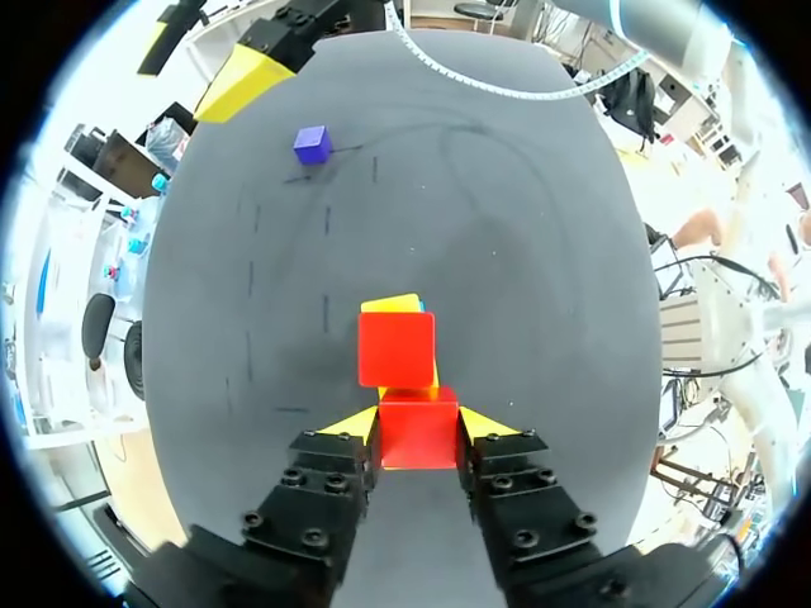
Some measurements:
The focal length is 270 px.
If a portrait-mode effect kept the foreground crisp and blurred the background, which of the red cube at 395,341 or the purple cube at 313,146 would end up sharper?
the red cube
Suppose a cable pulls the purple cube at 313,146 and the red cube at 395,341 toward the lens at the same speed. Does the purple cube at 313,146 arrive first?
no
